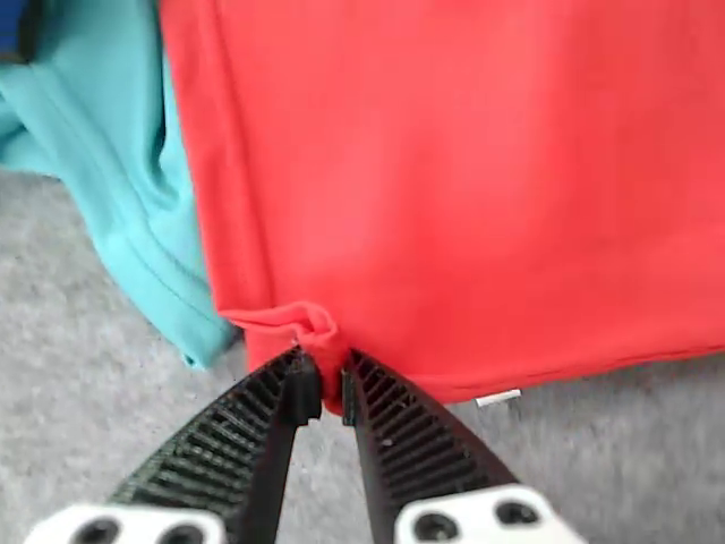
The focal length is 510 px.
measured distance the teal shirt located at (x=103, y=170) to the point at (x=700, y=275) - 18.3 cm
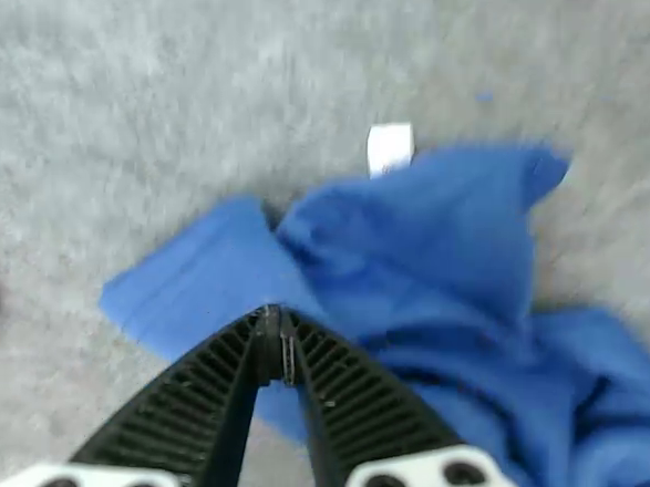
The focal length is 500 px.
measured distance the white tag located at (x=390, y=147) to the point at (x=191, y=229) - 7.0 cm
